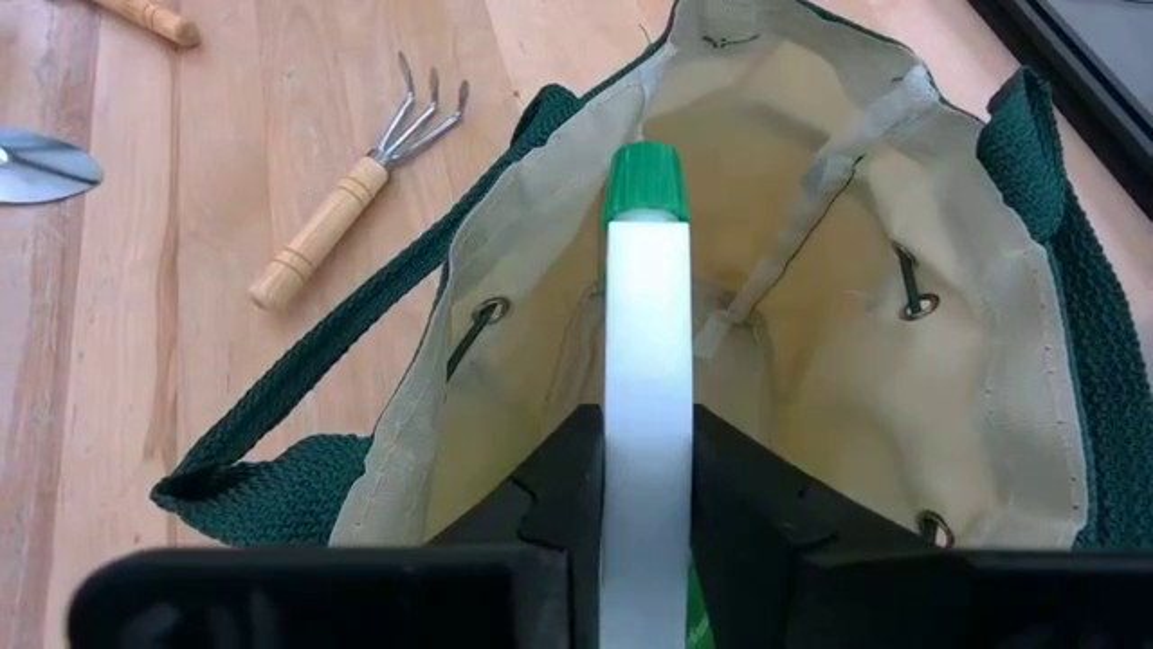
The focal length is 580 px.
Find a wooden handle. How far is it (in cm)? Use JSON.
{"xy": [307, 251], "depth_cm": 27.2}
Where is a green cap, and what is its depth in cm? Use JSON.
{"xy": [645, 179], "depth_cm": 10.8}
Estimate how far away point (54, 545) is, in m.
0.237
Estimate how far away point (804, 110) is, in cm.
16.5
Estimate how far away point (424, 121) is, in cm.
32.7
